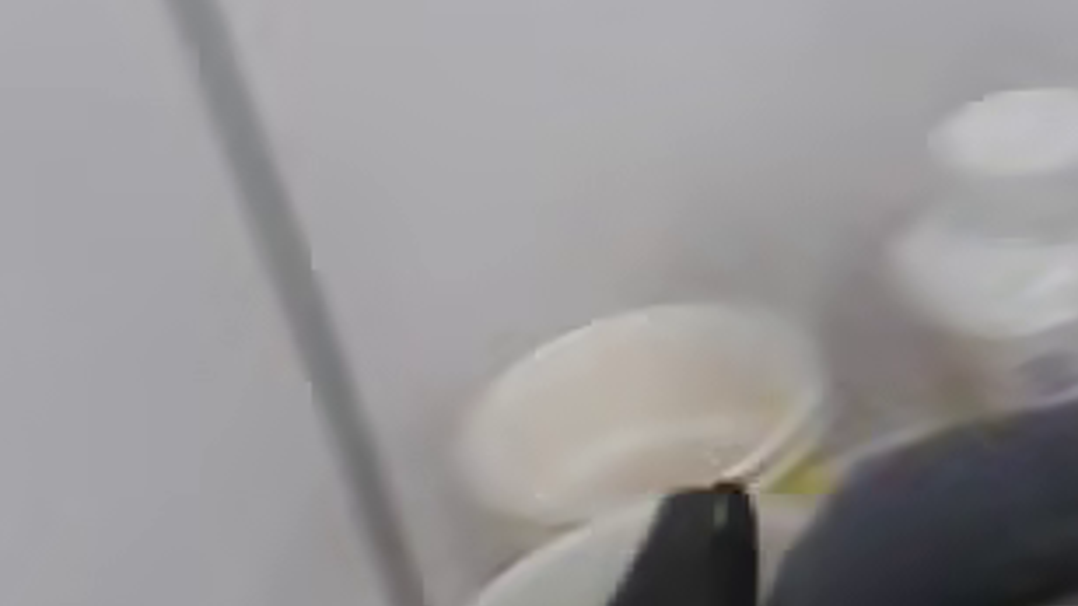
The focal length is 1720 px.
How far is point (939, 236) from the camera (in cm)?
35.2
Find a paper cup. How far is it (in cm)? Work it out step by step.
Location: (645, 404)
Edges: (460, 455), (824, 383)
Apparent span = √((824 - 460)² + (455 - 383)²) = 371 px
Physical span ≈ 7.6 cm
Depth = focal length × physical span / apparent span = 1720 × 7.6 / 371 = 35.2 cm
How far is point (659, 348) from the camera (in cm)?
37.9
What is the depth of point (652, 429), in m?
0.371
